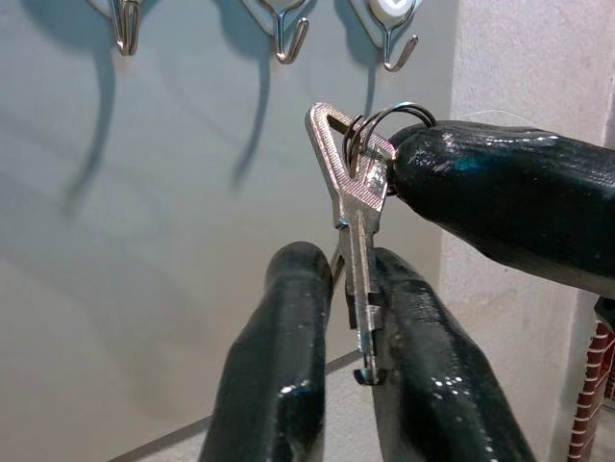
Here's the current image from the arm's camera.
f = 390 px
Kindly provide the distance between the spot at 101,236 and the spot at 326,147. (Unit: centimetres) about 10.1 cm
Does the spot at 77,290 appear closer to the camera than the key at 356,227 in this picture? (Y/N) N
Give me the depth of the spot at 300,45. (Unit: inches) about 6.1 in
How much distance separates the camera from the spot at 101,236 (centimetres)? about 14.0 cm
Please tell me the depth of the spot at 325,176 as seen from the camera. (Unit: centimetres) about 8.7 cm
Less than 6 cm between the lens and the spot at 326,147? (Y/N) N
